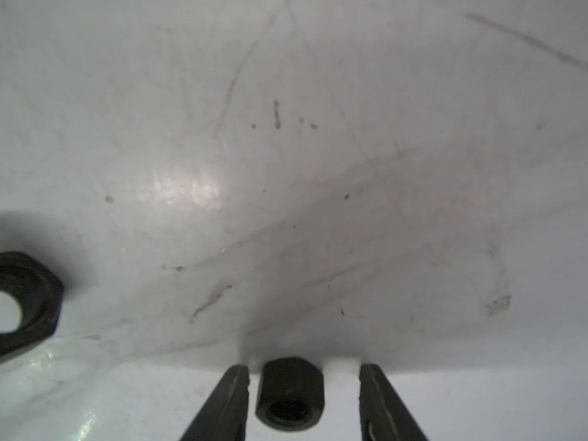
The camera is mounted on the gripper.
would the black nut be more than 0.01 m across
yep

Tell me how far into the scene the black nut sits, measured from the camera.
0.092 m

